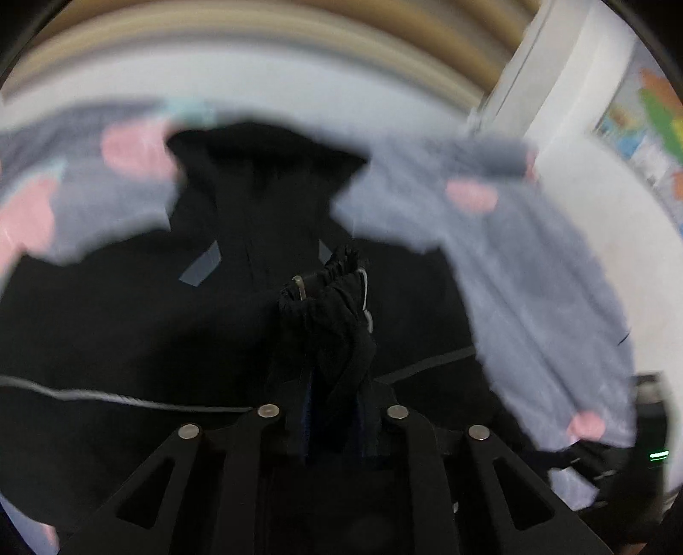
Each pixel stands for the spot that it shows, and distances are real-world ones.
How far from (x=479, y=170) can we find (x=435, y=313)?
50.1 centimetres

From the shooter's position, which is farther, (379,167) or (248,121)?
(379,167)

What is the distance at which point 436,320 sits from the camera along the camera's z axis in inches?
12.08

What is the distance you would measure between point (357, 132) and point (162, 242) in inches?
19.78

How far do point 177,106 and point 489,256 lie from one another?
72.8 cm

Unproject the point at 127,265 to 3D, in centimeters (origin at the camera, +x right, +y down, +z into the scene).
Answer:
(-21.1, -2.6, 20.5)

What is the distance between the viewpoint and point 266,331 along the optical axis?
0.167 meters

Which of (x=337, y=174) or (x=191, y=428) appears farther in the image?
(x=337, y=174)

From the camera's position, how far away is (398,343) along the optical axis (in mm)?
275

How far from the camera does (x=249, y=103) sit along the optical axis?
465mm

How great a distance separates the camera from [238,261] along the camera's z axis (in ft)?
0.855

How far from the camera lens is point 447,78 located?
484mm

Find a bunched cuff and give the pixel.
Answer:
(337,273)

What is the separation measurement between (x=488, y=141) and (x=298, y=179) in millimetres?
573

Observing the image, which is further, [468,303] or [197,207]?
[468,303]

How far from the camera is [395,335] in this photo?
280mm

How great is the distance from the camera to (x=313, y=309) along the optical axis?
0.368 feet

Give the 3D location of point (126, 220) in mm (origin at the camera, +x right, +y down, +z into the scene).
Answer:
(-279, -94, 259)
